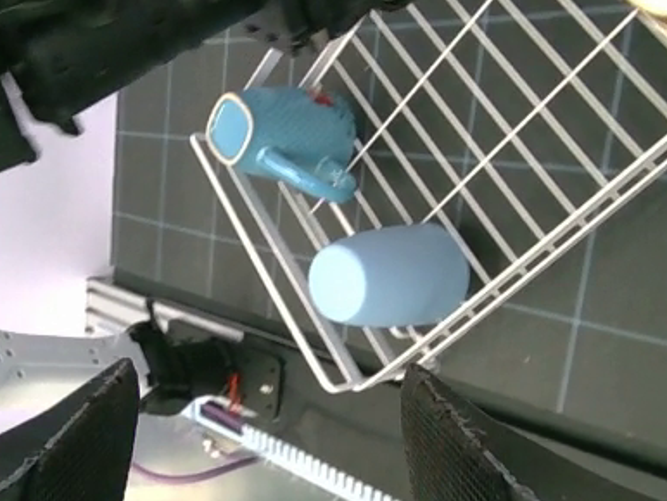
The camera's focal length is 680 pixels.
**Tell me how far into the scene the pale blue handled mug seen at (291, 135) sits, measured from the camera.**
Looks like 52.3 cm.

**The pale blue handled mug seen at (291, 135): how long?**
Approximately 11.9 cm.

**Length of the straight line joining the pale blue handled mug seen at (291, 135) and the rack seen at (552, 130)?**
roughly 19.2 cm

